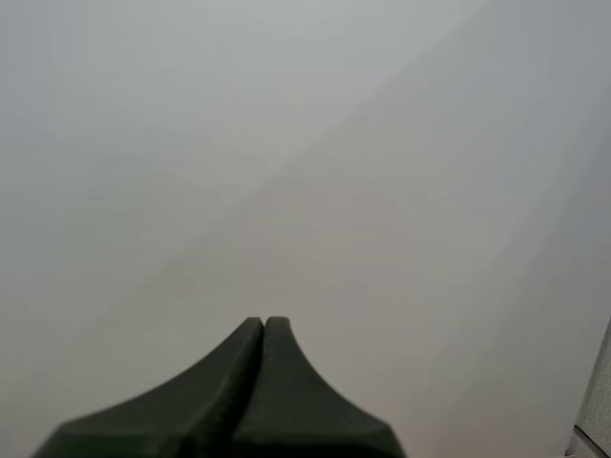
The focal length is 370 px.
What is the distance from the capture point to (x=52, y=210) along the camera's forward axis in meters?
0.250

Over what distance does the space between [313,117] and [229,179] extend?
0.239 ft

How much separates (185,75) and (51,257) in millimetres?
161

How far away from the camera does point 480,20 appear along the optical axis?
24.7 centimetres

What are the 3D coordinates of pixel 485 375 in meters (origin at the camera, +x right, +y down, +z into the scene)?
(0.187, 0.150, 0.386)

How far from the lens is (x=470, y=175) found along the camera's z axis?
0.955ft

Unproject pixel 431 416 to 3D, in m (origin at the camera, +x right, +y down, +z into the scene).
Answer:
(0.135, 0.200, 0.399)

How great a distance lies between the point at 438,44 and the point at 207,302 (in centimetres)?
25.6

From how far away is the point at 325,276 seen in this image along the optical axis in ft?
1.006

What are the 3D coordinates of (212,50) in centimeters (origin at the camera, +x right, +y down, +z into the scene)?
(-5.9, -11.3, 22.7)

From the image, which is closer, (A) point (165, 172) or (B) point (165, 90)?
(B) point (165, 90)

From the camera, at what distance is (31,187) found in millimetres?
241

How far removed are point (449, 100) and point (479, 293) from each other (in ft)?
0.587

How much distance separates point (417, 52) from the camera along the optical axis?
0.814 ft

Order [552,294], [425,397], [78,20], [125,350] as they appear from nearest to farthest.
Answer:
[78,20], [125,350], [552,294], [425,397]

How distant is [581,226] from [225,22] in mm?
338

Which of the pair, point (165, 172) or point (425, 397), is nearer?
point (165, 172)

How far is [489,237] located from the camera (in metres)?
0.317

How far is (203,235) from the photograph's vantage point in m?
0.275

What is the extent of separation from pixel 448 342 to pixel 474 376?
0.206ft

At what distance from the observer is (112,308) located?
0.287 meters

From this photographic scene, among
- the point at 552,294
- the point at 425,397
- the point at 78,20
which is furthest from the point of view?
the point at 425,397

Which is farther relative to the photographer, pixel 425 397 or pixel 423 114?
pixel 425 397
